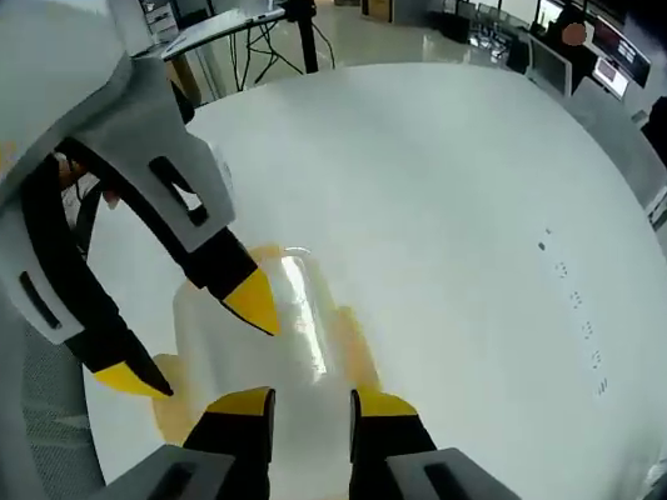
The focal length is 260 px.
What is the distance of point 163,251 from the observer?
26.1 centimetres

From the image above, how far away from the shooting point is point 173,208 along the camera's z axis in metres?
0.073

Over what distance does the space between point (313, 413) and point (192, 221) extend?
17.6 centimetres

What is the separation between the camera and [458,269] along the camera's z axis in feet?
0.775

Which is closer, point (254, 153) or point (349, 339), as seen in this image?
point (349, 339)

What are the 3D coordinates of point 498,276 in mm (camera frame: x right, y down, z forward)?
(169, 25, 230)

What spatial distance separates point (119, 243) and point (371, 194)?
13.17 inches

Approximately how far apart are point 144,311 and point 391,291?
0.255 metres

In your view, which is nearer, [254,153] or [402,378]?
[402,378]

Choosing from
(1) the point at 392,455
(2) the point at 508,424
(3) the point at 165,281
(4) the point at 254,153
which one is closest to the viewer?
(1) the point at 392,455

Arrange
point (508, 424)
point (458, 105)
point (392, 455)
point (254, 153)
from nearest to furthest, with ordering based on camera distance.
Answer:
point (392, 455) → point (508, 424) → point (254, 153) → point (458, 105)

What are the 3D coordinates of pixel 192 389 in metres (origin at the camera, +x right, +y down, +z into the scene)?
(-0.125, 0.125, 0.188)

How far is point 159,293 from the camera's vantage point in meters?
0.236

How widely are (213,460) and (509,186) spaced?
1.262 ft

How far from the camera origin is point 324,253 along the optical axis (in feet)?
0.821

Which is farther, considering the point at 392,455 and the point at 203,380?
the point at 203,380

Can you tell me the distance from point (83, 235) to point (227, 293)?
0.806 metres

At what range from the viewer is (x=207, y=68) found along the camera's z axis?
4.143 ft

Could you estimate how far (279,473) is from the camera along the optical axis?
15.4cm

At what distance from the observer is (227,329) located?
21.6 centimetres

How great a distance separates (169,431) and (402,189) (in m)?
0.349

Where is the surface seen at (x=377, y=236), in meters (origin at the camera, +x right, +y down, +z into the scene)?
(0.043, -0.013, 0.257)

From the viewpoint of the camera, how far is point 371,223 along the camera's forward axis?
0.265 metres
